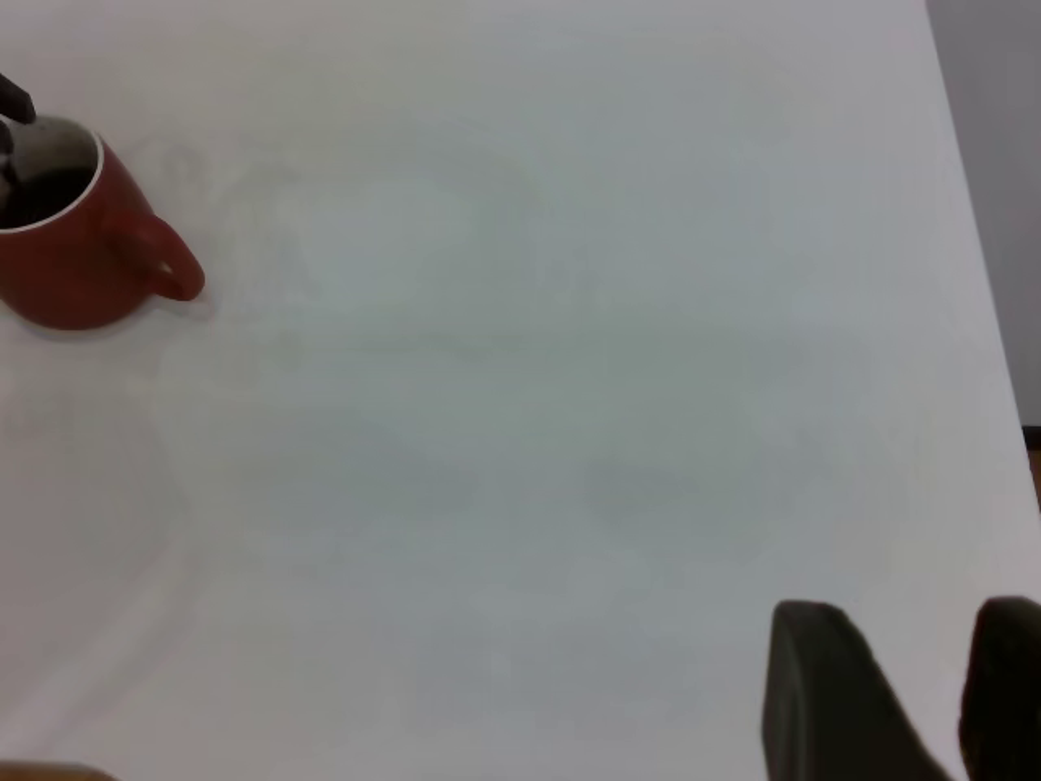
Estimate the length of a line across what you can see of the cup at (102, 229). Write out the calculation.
True size ≈ 10.6 cm
Endpoints: (102, 139), (102, 326)
Size in the image = 326 - 139 = 187 px
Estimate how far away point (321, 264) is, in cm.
57.5
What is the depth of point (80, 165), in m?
0.535
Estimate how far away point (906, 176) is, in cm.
61.9
